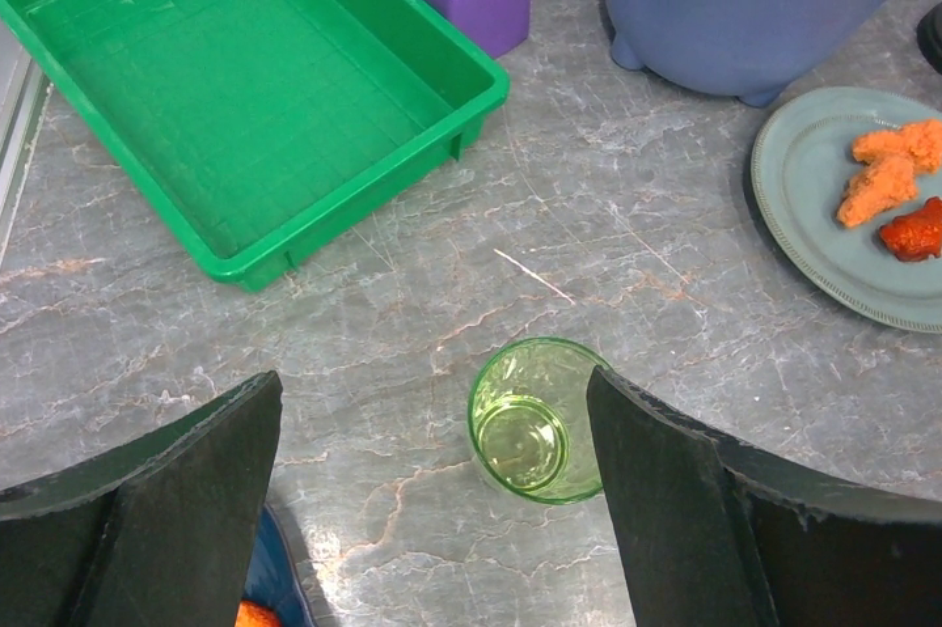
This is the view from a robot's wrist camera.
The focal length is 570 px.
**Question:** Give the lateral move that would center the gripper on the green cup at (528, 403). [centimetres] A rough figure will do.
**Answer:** 6 centimetres to the right, roughly.

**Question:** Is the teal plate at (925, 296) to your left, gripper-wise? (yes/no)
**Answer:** no

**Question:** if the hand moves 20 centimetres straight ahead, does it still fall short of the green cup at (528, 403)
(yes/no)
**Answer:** no

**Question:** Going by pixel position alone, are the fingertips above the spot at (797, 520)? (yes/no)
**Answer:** Yes.

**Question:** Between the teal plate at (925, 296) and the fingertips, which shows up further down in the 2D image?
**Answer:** In the 2D image, the fingertips appear further down.

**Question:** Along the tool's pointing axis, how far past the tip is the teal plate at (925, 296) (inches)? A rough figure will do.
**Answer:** It's 7 inches.

